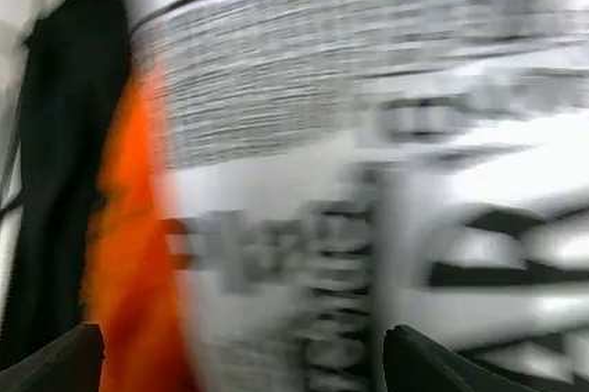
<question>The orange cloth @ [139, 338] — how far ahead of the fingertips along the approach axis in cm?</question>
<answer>1.2</answer>
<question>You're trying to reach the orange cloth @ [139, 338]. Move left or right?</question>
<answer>left</answer>
